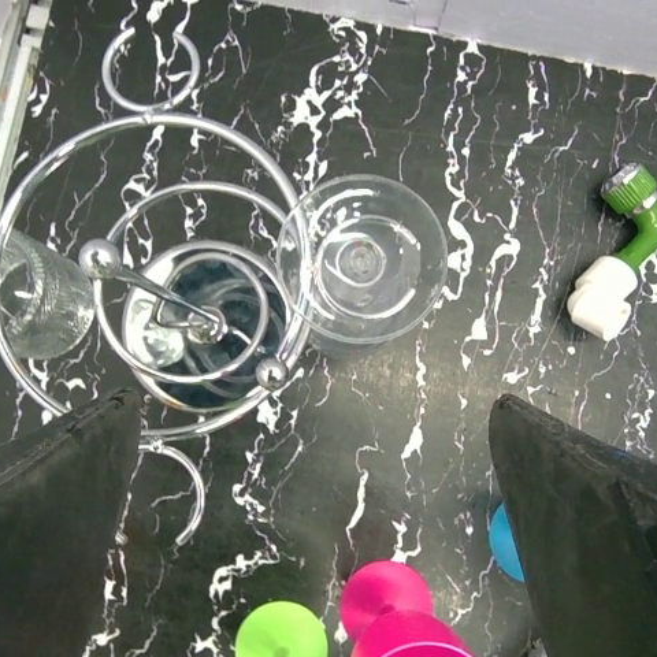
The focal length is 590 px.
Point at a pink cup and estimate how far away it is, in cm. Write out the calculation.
Position in the image: (386, 589)
Opposite edges: (340, 608), (424, 581)
Size in the image = √((424 - 340)² + (608 - 581)²) = 88 px
Actual size ≈ 7.1 cm
Depth = focal length × actual size / size in the image = 590 × 7.1 / 88 = 47.6 cm
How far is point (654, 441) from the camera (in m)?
0.494
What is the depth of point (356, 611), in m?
0.476
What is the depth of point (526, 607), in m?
0.481
